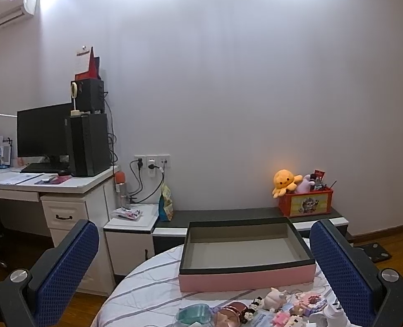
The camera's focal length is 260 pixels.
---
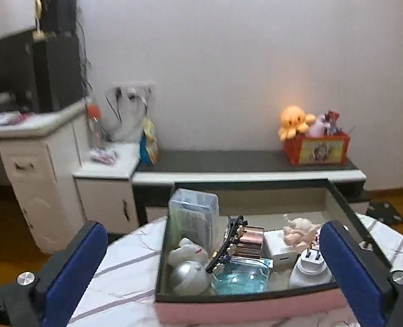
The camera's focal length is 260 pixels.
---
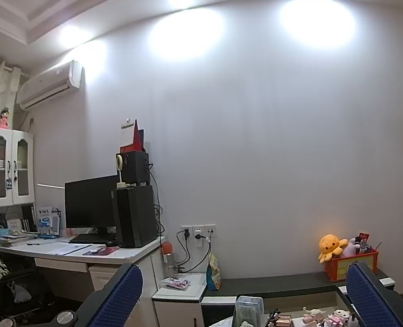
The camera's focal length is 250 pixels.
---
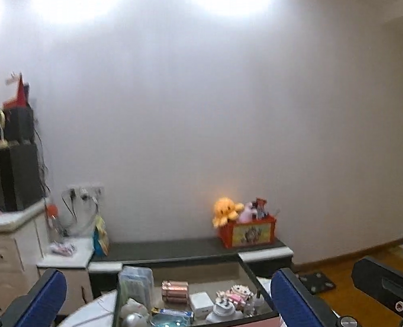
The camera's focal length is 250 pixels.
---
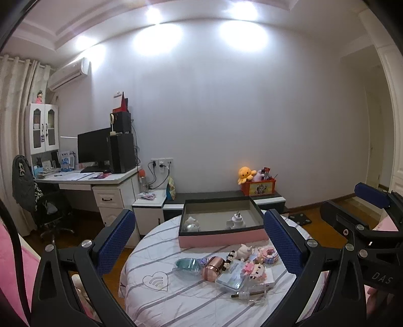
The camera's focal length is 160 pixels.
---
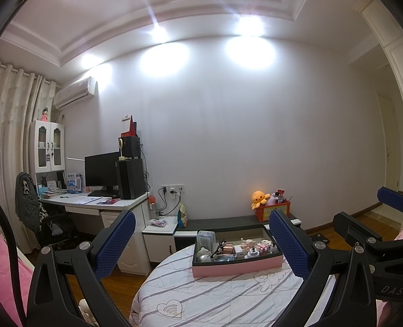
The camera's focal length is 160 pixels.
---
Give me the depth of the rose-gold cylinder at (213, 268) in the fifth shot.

Its depth is about 0.28 meters.

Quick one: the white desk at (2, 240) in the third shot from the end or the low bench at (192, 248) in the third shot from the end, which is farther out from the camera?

I think the low bench.

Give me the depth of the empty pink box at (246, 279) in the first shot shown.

Approximately 0.45 meters.

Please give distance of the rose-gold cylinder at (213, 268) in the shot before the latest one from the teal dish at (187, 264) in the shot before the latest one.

That's roughly 0.06 meters.

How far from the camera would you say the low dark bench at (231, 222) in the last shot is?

The depth is 1.45 meters.

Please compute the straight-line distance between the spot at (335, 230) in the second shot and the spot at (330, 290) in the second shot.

0.19 meters

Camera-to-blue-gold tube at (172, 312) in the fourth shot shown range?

The camera is 0.37 meters from the blue-gold tube at (172, 312) in the fourth shot shown.

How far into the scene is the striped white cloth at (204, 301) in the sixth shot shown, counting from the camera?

0.29 meters, roughly.

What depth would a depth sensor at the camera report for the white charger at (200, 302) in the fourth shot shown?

Approximately 0.40 meters.

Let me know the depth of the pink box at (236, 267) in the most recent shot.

Its depth is about 0.38 meters.

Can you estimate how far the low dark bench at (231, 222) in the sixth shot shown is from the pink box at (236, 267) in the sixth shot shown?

Just about 1.12 meters.

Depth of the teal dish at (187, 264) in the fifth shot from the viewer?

Its depth is about 0.29 meters.

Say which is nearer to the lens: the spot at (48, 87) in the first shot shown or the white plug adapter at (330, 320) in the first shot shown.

The white plug adapter at (330, 320) in the first shot shown is in front.

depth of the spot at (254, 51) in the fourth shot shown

Close to 1.56 meters.

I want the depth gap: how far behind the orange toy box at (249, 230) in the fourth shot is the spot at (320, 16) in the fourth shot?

Just about 0.28 meters.

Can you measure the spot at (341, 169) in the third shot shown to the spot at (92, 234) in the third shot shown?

Approximately 1.84 meters.

